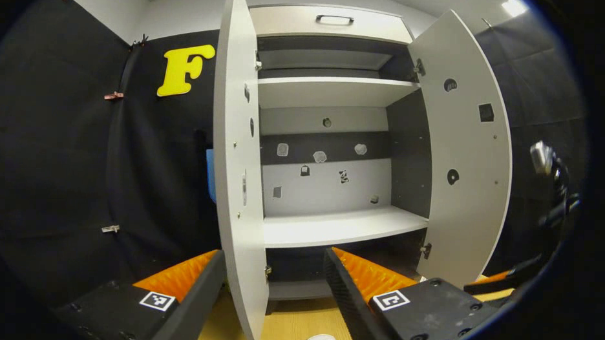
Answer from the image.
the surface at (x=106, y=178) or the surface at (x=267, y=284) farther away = The surface at (x=106, y=178)
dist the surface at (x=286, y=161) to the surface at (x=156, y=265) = 861 millimeters
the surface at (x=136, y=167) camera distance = 717 millimeters
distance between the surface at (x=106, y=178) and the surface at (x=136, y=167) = 167 millimeters
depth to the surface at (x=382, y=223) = 558 millimeters
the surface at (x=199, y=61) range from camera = 784 millimeters
